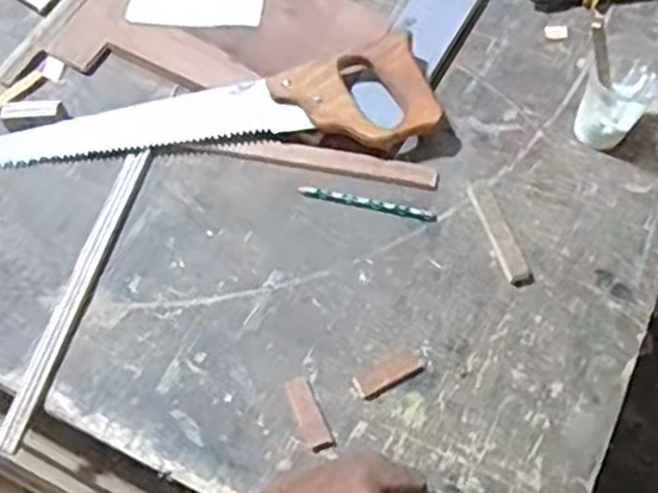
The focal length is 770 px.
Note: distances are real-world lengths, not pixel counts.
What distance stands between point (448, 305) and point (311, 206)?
152mm

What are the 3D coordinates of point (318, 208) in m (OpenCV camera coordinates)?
(-0.009, -0.034, 0.699)

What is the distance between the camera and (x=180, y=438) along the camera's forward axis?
0.614 metres

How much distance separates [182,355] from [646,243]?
16.35 inches

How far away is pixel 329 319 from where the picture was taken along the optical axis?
0.654 meters

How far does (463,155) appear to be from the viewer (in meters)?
0.725

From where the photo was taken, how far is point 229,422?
2.034 feet

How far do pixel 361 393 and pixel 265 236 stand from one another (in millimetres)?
168

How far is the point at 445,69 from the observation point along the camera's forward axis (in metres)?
0.773

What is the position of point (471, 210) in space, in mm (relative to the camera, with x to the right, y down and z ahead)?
(128, -33, 695)

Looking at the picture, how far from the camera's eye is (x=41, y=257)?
2.247 ft

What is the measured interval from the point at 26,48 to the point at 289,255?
1.148 ft

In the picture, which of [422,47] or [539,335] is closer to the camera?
[539,335]

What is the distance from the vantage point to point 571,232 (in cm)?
68.9

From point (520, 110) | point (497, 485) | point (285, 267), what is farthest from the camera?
point (520, 110)

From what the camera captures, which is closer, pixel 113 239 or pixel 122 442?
pixel 122 442

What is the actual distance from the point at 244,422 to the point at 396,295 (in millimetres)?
166

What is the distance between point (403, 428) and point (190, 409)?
173mm

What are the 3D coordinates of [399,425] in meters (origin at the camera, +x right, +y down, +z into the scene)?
(0.057, 0.143, 0.616)

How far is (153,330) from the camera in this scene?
65.0 cm

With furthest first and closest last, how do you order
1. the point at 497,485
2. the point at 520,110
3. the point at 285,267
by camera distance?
the point at 520,110 > the point at 285,267 > the point at 497,485

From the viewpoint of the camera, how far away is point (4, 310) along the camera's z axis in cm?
66.5
